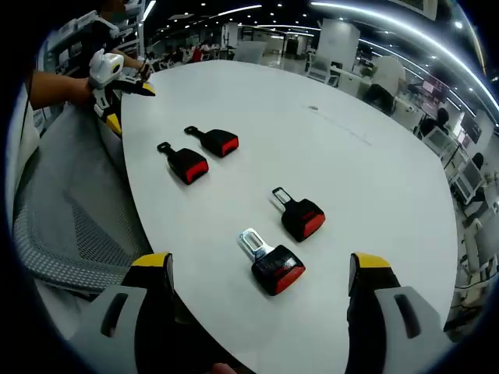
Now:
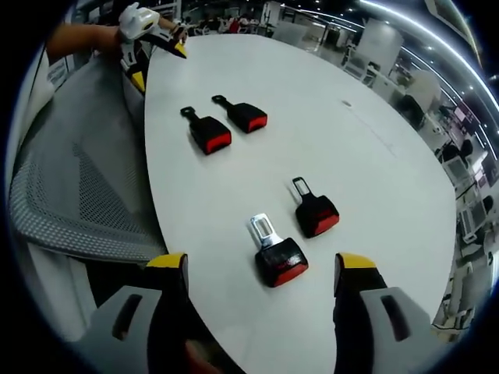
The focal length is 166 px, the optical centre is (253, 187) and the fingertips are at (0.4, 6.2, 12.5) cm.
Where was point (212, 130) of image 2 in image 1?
[189, 160]
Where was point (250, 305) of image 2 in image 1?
[257, 316]
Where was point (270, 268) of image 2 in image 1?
[268, 277]
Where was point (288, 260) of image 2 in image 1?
[283, 266]
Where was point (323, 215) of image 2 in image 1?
[307, 217]
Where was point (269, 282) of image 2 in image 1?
[270, 290]
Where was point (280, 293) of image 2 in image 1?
[283, 299]
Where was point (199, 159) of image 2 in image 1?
[182, 189]
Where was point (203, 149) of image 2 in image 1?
[183, 179]
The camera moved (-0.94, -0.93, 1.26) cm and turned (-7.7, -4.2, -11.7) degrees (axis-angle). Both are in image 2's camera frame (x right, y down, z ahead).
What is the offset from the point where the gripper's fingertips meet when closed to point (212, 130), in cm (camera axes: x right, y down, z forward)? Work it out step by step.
Same point in image 1: (189, 160)
Lens distortion: small
With the camera's turn undone = (189, 160) rotated by (7.7, 4.2, 11.7) degrees = (210, 126)
Shift in y = 126 − 130 = -4 px, too small to triangulate
Depth by eye ≈ 25.4 cm
Right of the camera ≈ -6.7 cm
Down from the camera ≈ -9.3 cm
From the fingertips = (right, down, depth) − fingertips = (-6.7, -9.3, 25.4) − (0.4, 6.2, 12.5) = (-7.1, -15.5, 12.9) cm
Would closing now pinch that exact spot? no
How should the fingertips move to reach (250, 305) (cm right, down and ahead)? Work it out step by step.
Same point in image 1: (257, 316)
Lens distortion: too large to triangulate
Depth by eye ≈ 15.8 cm
Right of the camera ≈ -0.4 cm
Down from the camera ≈ 13.9 cm
From the fingertips = (right, down, depth) − fingertips = (-0.4, 13.9, 15.8) − (0.4, 6.2, 12.5) = (-0.8, 7.7, 3.3) cm
Would closing now pinch that exact spot? no
